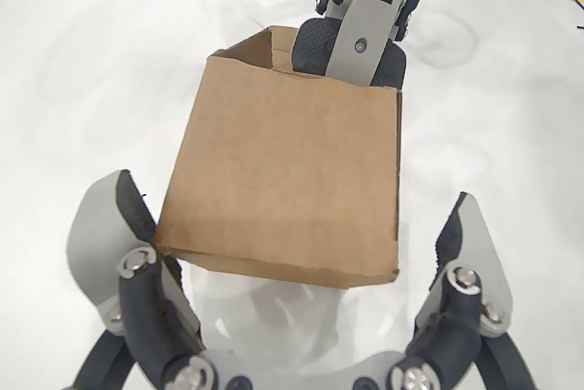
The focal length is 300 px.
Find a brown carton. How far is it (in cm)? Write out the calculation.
Pixel: (283, 184)
Endpoints: (183, 139), (398, 170)
Size in pixels = sqrt((398 - 183)^2 + (170 - 139)^2) = 217 px
Physical size: about 8.0 cm
Depth = focal length * physical size / size in pixels = 300 * 8.0 / 217 = 11.1 cm
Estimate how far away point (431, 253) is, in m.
0.183
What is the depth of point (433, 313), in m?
0.080
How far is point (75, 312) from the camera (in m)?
0.151
